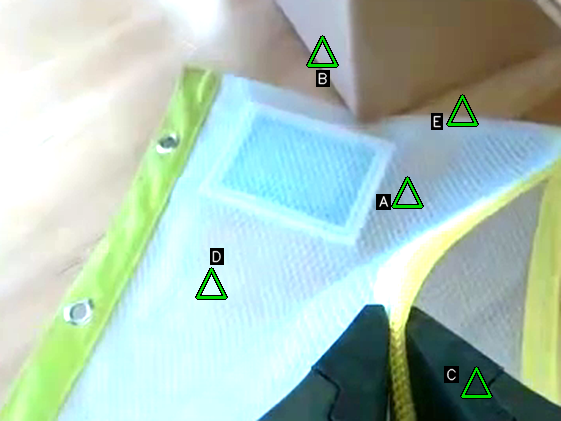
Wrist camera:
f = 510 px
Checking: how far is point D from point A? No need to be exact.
122 mm
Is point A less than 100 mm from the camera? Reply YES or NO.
NO
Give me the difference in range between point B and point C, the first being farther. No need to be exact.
246 mm
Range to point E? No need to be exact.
311 mm
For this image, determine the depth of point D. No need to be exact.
283 mm
